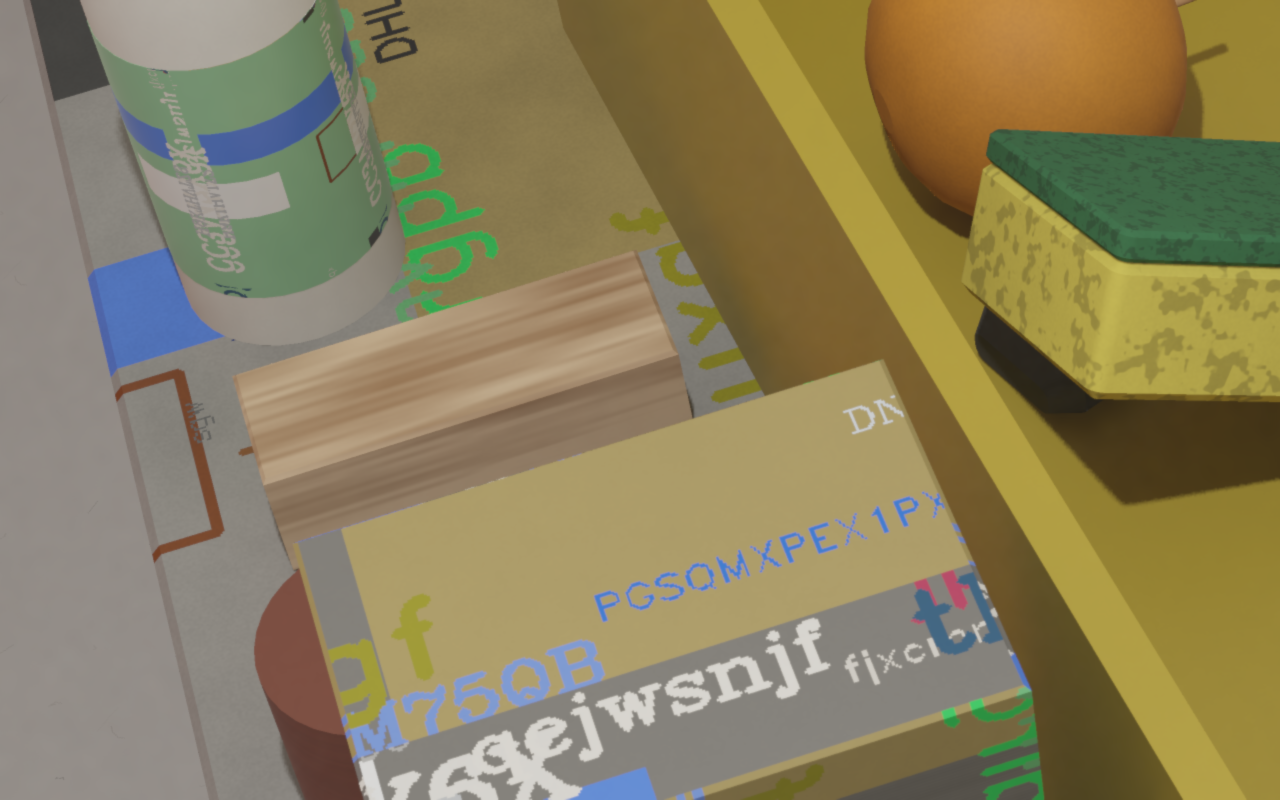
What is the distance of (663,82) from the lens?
71.7 cm

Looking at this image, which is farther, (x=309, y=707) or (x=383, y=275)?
(x=383, y=275)

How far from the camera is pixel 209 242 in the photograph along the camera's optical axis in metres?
0.747

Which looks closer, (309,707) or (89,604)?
(309,707)

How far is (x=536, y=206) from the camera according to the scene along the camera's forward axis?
783 millimetres

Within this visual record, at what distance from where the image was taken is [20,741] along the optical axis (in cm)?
159.0

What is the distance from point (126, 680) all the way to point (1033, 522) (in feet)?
3.587

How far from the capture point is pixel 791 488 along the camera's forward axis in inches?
20.35

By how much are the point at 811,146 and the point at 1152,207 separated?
0.075m

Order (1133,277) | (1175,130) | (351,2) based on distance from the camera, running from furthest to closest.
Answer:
(351,2), (1175,130), (1133,277)

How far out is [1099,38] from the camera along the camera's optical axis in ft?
2.318

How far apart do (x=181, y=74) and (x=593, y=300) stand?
3.63 inches

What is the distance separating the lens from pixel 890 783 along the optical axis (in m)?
0.495

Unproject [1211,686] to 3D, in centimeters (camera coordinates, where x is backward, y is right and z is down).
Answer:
(-67.2, 10.5, 5.3)

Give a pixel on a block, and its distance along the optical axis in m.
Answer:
(462, 397), 0.712 m

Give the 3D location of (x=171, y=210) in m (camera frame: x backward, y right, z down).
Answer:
(-0.746, -0.096, -0.039)

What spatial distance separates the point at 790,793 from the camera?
1.610 ft

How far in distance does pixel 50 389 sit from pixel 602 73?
38.54 inches
